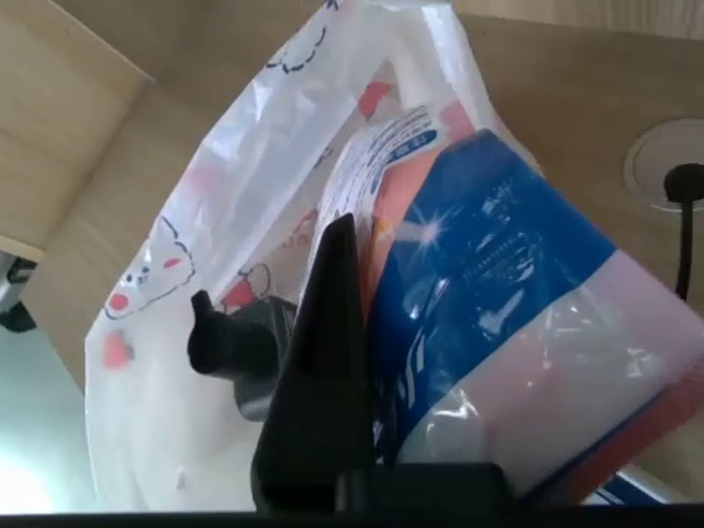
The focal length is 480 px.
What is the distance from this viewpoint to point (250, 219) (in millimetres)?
271

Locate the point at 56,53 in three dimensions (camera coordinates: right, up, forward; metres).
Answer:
(-0.327, 0.233, 0.508)

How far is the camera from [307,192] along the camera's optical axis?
28.7cm

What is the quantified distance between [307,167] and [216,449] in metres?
0.204

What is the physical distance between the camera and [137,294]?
0.923 feet

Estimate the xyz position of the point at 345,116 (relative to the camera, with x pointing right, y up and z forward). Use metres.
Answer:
(-0.003, 0.078, 0.252)

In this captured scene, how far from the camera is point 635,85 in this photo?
0.952 feet

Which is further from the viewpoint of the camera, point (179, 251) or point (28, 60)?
point (28, 60)

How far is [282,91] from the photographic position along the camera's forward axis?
0.743 ft

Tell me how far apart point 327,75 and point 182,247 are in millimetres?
124

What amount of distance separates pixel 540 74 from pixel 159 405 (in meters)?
0.348

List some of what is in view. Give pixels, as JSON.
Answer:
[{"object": "bag", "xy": [217, 294]}, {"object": "pouch", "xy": [509, 338]}]

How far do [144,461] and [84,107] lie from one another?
0.438 meters

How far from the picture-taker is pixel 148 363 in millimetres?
317

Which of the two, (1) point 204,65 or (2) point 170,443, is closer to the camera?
(2) point 170,443

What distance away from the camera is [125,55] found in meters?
0.535

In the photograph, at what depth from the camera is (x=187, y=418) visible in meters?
0.337

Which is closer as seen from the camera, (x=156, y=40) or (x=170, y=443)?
(x=170, y=443)
